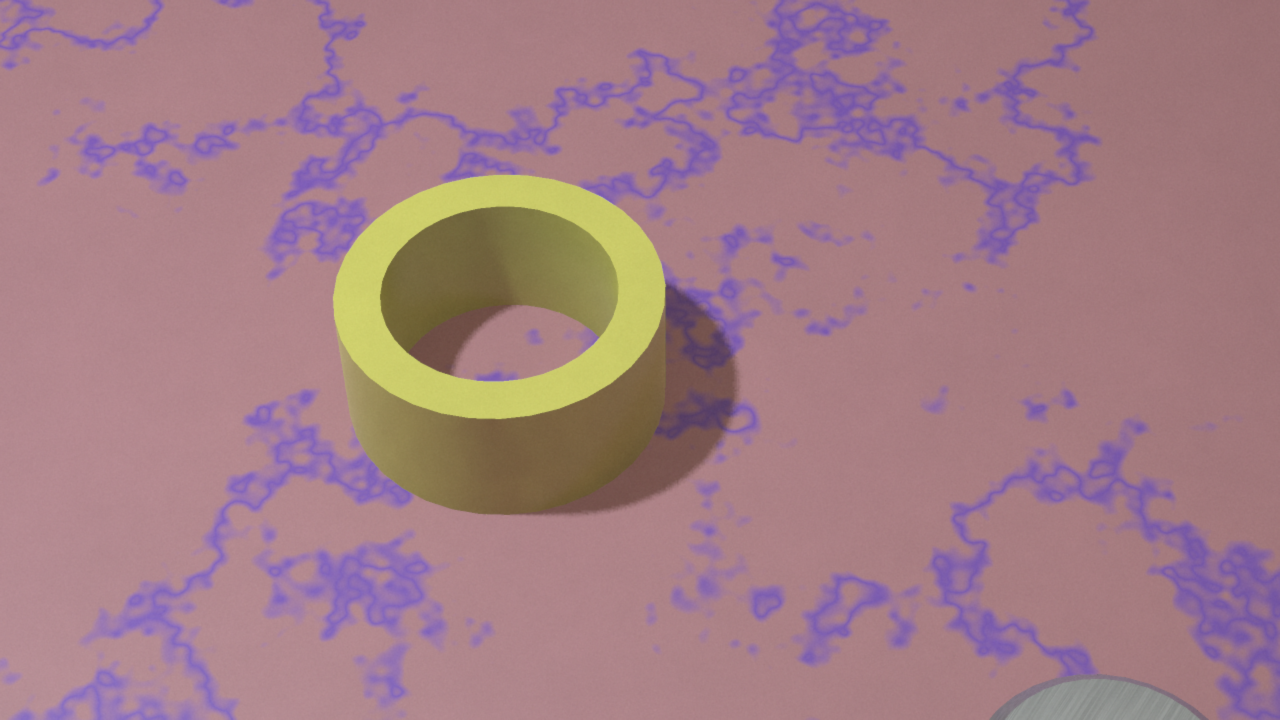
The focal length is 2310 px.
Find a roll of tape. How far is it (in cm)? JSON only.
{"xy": [490, 265], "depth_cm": 78.2}
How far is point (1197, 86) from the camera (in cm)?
86.8
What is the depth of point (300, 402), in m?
0.770
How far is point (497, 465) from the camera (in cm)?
71.9
